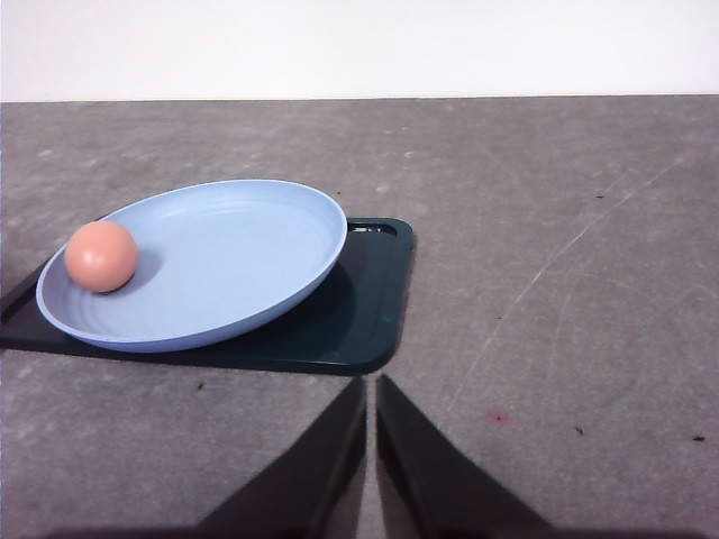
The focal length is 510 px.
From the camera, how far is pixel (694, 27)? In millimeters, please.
Depth: 600 mm.
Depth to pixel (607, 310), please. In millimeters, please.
I'd estimate 312 mm.
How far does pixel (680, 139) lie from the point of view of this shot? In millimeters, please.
The depth is 525 mm.
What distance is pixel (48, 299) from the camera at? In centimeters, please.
It's about 30.8 cm away.
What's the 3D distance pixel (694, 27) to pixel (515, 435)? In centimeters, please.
About 60.1 cm.
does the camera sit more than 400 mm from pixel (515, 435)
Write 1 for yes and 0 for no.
0
